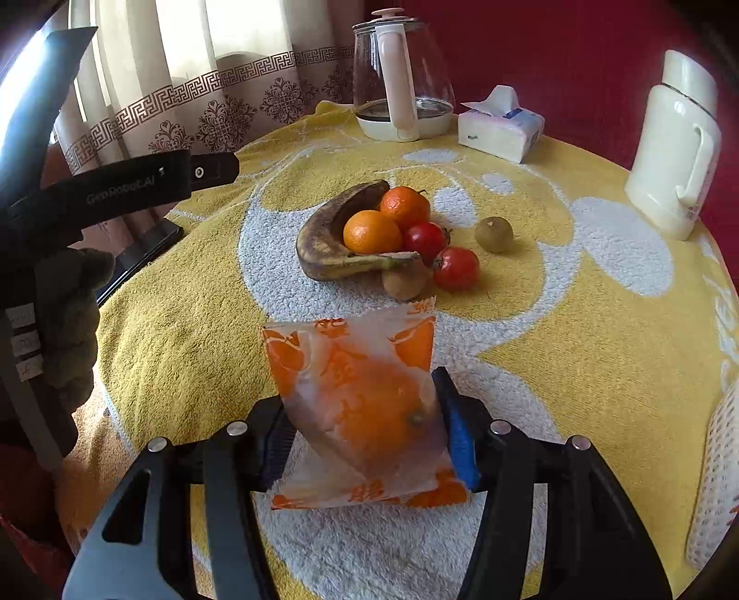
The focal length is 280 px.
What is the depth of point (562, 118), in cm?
52.3
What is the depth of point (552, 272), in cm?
17.1
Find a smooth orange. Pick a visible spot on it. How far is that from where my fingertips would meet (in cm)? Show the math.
Where the fingertips would meet: pixel (368, 380), depth ≈ 12.9 cm
Smooth orange: pixel (370, 232), depth ≈ 17.1 cm
Ahead = object depth − fingertip depth = 17.1 − 12.9 = 4.2 cm
Right of the fingertips ≈ 0.2 cm
Down from the fingertips ≈ -8.0 cm
Straight-line distance = √(ahead² + right² + down²) = √(4.2² + 0.2² + (-8.0)²) = 9.0 cm
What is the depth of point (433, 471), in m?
0.09
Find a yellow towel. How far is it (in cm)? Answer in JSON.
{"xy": [601, 330], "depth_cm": 13.6}
